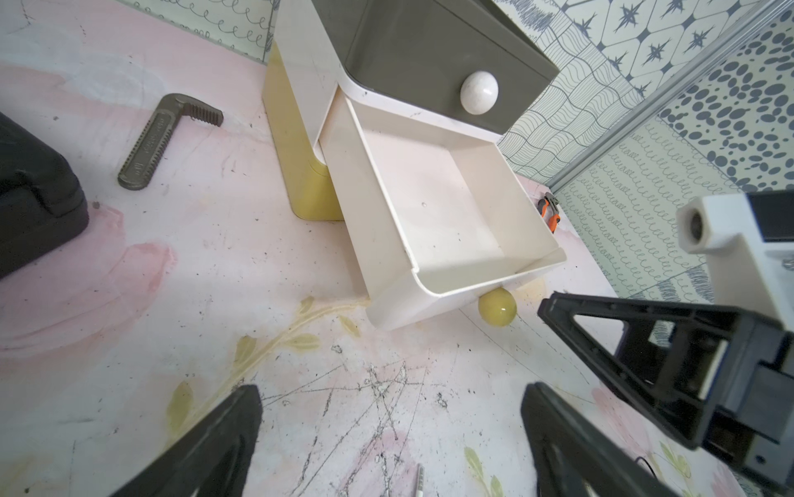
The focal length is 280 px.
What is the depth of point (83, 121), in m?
0.232
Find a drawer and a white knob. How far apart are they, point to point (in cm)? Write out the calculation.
Drawer: pixel (450, 235), depth ~ 27.8 cm
White knob: pixel (481, 87), depth ~ 21.1 cm
Gap across the image ~ 10.4 cm
Depth gap = 27.8 - 21.1 = 6.7 cm
Straight-line distance = sqrt(gap across the image**2 + depth gap**2) = sqrt(10.4**2 + 6.7**2) = 12.4 cm
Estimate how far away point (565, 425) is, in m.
0.075
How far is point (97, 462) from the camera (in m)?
0.144
